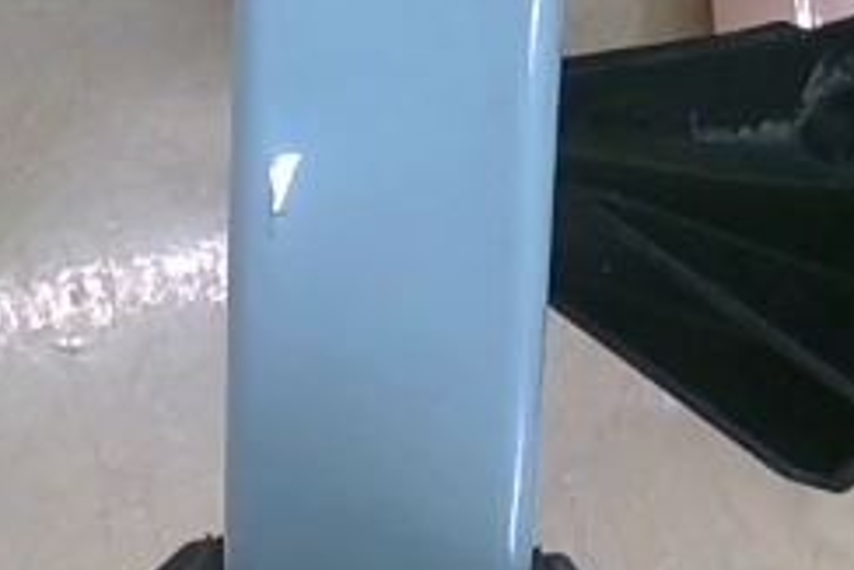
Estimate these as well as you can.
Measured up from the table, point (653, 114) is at 13.6 centimetres.
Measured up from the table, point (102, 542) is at 0.0 centimetres.
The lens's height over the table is 25.2 centimetres.
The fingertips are 12.7 centimetres off the table.
